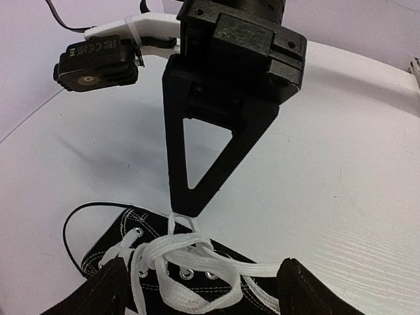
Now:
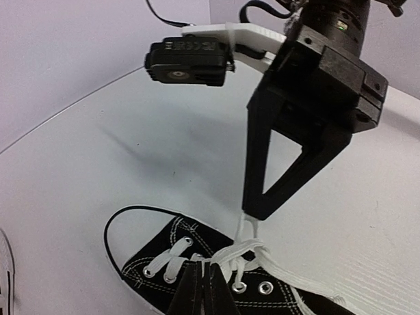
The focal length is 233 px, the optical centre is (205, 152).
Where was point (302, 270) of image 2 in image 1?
[263, 249]
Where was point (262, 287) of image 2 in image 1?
[209, 273]
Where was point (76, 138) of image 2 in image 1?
[37, 144]
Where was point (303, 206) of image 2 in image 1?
[259, 183]
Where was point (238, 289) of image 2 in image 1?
[186, 275]
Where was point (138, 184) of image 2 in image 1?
[95, 181]
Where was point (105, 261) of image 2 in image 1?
[68, 260]
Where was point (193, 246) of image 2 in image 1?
[143, 236]
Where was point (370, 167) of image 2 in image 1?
[330, 135]
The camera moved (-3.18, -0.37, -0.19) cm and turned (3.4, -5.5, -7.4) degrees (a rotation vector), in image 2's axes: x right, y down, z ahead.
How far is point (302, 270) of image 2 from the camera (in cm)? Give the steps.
Match in image 1: (263, 249)
Lens distortion: too large to triangulate
Depth by eye ≈ 17.9 cm
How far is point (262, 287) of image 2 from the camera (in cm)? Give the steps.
Match in image 1: (209, 273)
Lens distortion: too large to triangulate
Depth by eye ≈ 13.1 cm
